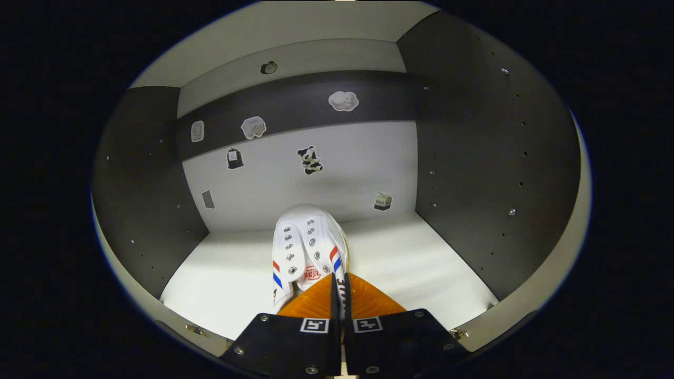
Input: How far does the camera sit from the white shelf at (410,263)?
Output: Seen from the camera, the white shelf at (410,263) lies at a depth of 209 millimetres.
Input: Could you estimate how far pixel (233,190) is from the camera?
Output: Looking through the camera, pixel (233,190) is about 294 millimetres away.
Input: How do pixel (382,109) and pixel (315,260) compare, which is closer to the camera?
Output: Between pixel (382,109) and pixel (315,260), the lens is nearest to pixel (315,260).
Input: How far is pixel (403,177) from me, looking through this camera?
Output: The distance between the lens and pixel (403,177) is 312 millimetres.
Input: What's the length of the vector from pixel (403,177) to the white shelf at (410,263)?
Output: The Euclidean distance from pixel (403,177) to the white shelf at (410,263) measures 186 millimetres.
